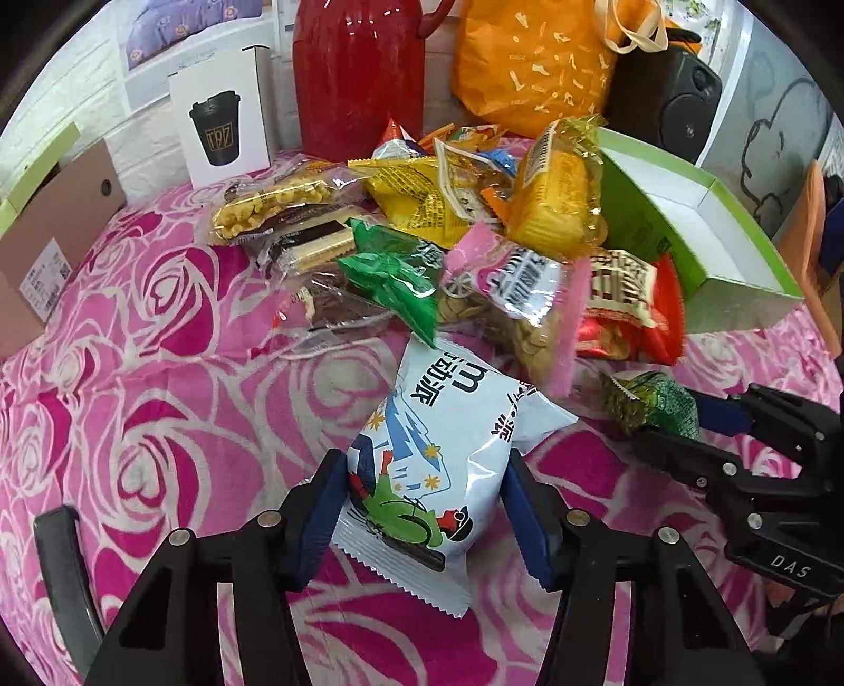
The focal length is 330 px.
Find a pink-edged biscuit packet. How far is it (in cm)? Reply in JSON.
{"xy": [523, 312], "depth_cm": 12.9}
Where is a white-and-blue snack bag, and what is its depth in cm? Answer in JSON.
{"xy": [443, 449], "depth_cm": 10.1}
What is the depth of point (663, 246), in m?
0.156
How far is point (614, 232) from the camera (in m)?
0.204
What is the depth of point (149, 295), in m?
0.168
